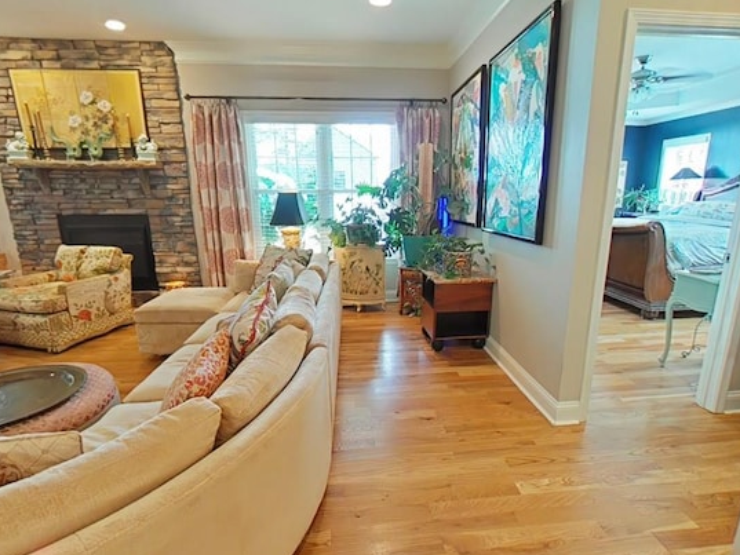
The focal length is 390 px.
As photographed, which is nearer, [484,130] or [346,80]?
[484,130]

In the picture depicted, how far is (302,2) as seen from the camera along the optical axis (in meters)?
3.23

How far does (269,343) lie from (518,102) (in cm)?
220

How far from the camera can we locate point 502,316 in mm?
3030

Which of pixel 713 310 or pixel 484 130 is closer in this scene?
pixel 713 310

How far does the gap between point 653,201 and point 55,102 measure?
29.3ft

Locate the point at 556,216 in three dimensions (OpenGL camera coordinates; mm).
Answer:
(1076, 348, -2221)

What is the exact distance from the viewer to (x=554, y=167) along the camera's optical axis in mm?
2223

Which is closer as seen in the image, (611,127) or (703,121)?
(611,127)

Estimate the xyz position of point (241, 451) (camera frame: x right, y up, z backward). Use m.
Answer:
(-0.35, -0.48, -1.10)

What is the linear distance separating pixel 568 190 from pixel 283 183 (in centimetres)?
339

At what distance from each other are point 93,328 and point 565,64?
13.9 ft

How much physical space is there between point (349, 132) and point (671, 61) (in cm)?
390

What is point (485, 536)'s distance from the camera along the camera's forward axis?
1.51m

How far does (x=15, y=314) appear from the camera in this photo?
348 cm

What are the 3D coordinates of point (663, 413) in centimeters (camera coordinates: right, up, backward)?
(180, -84, -229)

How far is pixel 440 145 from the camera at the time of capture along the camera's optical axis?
452cm

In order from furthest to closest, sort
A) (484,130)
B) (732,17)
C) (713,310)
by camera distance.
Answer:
(484,130) → (713,310) → (732,17)

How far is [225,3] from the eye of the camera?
10.8 ft

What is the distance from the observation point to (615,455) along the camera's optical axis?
195 cm

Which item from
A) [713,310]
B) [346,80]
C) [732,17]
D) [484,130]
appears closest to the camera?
[732,17]

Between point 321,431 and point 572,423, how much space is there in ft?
4.98

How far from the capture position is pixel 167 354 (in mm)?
3322
